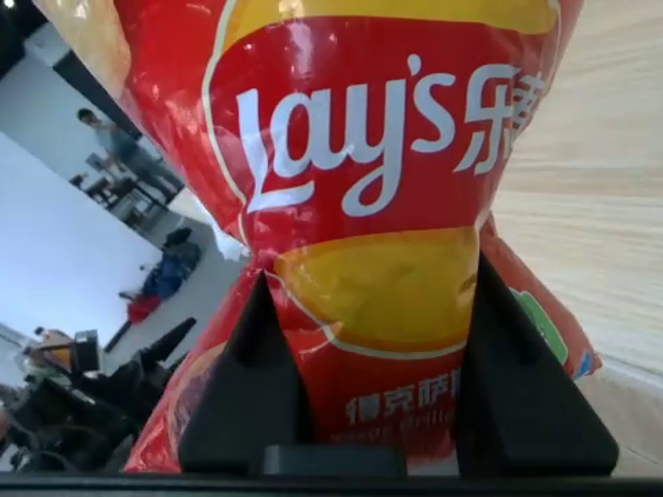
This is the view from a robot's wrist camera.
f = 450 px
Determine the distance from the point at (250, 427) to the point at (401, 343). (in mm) I get 27 mm.
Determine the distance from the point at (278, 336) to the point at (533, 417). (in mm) I get 46 mm.
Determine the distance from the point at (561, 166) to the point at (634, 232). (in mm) I get 86 mm.
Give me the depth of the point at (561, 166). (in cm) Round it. Approximately 32 cm.
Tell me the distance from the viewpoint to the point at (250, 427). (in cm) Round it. Depth: 7 cm.
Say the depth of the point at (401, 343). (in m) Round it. That's 0.08 m.
